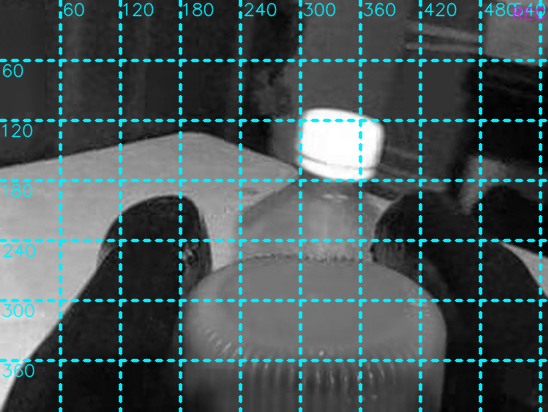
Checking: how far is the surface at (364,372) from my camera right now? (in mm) I'd estimate 65 millimeters.
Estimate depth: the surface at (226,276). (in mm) Close to 80 millimeters.
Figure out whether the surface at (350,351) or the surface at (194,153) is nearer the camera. Pretty sure it's the surface at (350,351).
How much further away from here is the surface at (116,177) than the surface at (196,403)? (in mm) About 638 millimeters further away.
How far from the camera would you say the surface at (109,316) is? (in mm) The camera is 67 millimeters from the surface at (109,316).
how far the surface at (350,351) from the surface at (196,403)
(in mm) Estimated: 18 millimeters.
